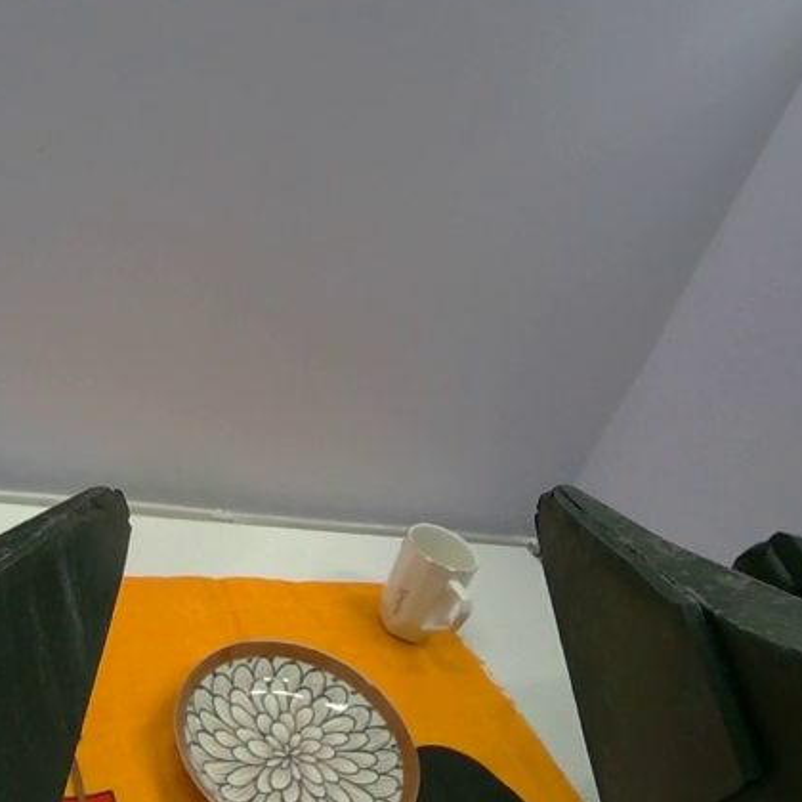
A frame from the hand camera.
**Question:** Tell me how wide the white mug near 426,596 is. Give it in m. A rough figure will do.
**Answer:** About 0.09 meters

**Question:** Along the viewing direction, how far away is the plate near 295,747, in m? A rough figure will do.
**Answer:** About 0.61 meters

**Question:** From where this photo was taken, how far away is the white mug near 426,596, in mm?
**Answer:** About 782 millimeters

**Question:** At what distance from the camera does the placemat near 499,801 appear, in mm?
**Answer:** About 657 millimeters

